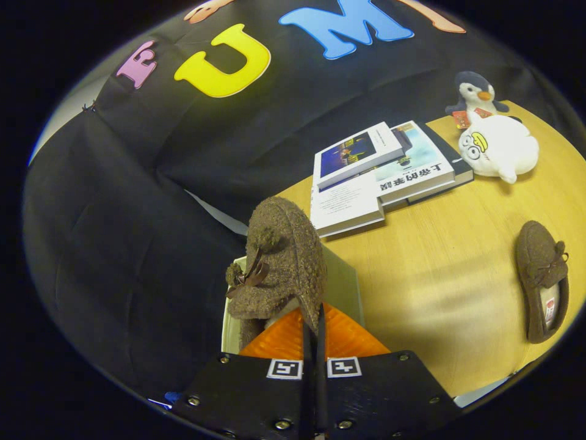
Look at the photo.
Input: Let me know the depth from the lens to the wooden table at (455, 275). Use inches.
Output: 9.2 inches
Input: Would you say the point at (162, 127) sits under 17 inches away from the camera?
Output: no
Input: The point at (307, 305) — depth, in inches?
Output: 4.4 inches
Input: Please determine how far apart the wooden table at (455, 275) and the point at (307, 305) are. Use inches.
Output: 11.2 inches
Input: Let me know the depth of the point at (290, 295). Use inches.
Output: 4.8 inches
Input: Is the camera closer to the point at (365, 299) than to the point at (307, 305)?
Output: no
